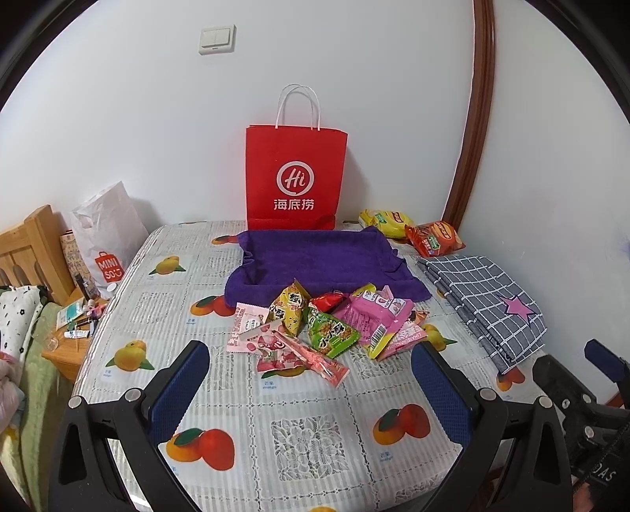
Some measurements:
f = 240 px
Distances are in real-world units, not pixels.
Kindly provide the distance between the spot at (498, 181) and the spot at (365, 79). Round it.
20 in
From this vantage point, how far off is the spot at (447, 278)? Round it.
18 in
how about the spot at (443, 226), is it farther than 50 in from the camera
Return a boolean.
false
How far into the scene is the spot at (295, 305), counting from the camera? Round it.
14 in
For this image, is the camera closer to the spot at (362, 306) or not, when compared with the spot at (498, 181)? Return a boolean.
true
How far is the spot at (447, 278) to the spot at (295, 305)? Round it.
13 in
What's the range from the camera to the spot at (365, 79)? Round it.
19 in
